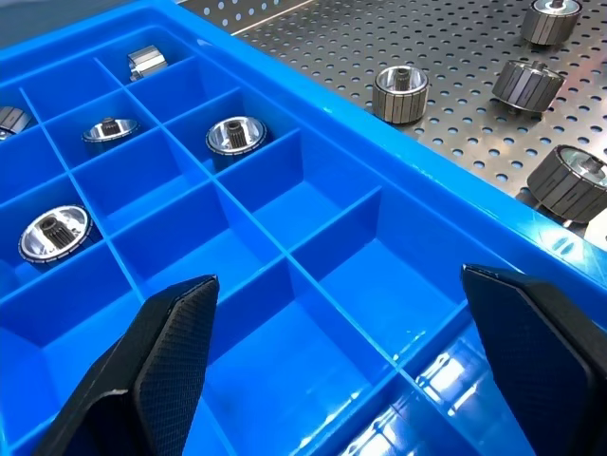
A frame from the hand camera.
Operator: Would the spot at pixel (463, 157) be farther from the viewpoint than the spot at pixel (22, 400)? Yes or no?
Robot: yes
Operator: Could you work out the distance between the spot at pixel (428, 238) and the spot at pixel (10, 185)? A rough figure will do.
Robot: About 23 centimetres, straight-line.
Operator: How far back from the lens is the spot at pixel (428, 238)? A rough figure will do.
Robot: Maybe 15 centimetres.
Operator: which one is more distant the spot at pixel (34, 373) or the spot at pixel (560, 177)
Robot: The spot at pixel (560, 177).
